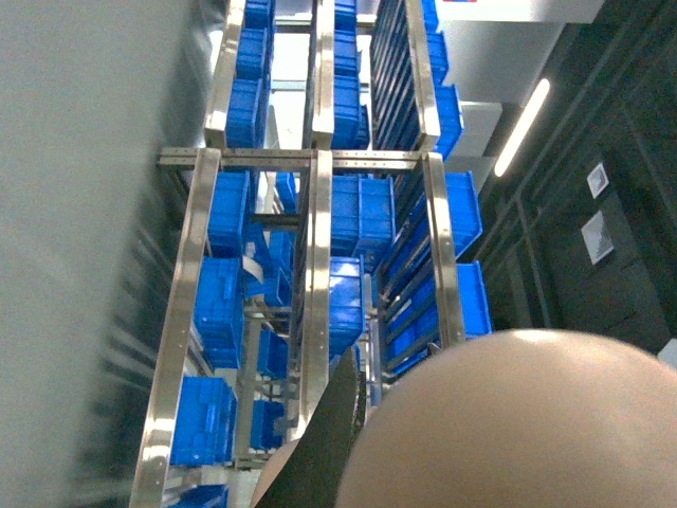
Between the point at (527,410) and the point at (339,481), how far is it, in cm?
3.7 centimeters
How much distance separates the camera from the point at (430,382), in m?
0.073 meters
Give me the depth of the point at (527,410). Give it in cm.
6.4 centimeters
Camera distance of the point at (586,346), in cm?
7.0 centimeters
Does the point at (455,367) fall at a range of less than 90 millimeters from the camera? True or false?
true
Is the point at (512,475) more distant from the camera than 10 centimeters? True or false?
false
